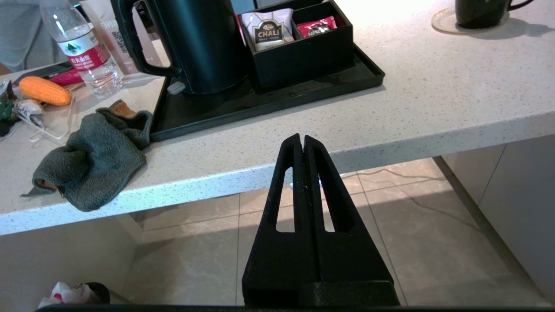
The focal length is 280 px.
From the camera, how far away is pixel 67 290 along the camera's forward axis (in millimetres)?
884

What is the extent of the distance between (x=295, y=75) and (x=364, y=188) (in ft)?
3.295

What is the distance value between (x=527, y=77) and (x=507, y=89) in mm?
36

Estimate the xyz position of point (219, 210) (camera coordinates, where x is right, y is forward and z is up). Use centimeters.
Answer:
(-29.1, 145.1, -27.0)

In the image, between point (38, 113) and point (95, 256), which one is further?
point (95, 256)

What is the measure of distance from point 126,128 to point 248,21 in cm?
26.8

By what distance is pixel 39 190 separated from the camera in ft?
1.280

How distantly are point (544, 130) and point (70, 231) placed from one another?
53.90 inches

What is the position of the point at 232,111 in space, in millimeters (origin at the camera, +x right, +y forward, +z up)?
(-70, 455, 76)

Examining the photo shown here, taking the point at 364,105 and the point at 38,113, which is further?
the point at 38,113

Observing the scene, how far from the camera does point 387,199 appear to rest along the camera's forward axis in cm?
129.7

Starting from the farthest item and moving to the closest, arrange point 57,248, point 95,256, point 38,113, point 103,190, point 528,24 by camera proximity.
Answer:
1. point 95,256
2. point 57,248
3. point 38,113
4. point 528,24
5. point 103,190

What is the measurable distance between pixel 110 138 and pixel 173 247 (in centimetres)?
110.5

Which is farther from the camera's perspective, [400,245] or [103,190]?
[400,245]

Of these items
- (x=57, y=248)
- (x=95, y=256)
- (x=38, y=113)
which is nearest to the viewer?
(x=38, y=113)

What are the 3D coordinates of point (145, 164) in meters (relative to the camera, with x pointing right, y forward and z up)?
(-0.187, 0.404, -0.009)

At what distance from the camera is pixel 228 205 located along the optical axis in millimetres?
1465

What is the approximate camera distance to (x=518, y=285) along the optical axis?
3.169 feet

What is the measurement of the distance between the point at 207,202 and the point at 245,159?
47.04 inches

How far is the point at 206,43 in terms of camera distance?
0.455 meters

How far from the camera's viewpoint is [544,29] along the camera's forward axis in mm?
439

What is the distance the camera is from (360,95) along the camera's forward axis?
1.387 ft

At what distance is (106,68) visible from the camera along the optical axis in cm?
57.3
